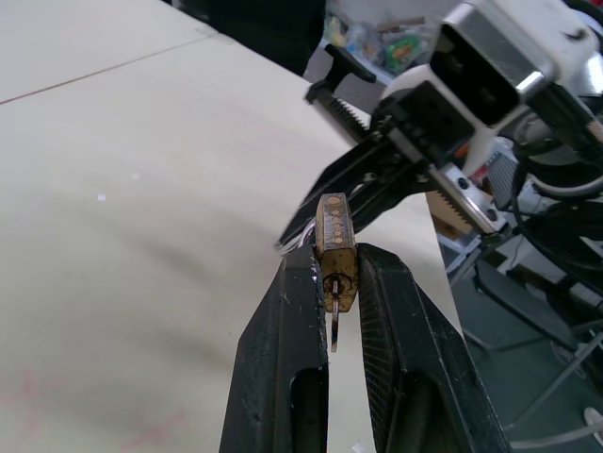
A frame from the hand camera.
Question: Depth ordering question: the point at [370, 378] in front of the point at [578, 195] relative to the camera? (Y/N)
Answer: Y.

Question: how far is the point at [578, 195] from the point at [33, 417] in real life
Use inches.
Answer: ~13.4 inches

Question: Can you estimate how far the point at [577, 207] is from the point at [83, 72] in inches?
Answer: That's roughly 16.5 inches.

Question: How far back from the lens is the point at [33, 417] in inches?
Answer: Somewhere near 5.0 inches.

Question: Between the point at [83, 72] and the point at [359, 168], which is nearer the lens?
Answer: It's the point at [359, 168].

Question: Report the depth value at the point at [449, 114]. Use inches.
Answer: The depth is 6.2 inches.

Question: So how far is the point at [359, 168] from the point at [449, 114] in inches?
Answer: I'd say 1.7 inches.

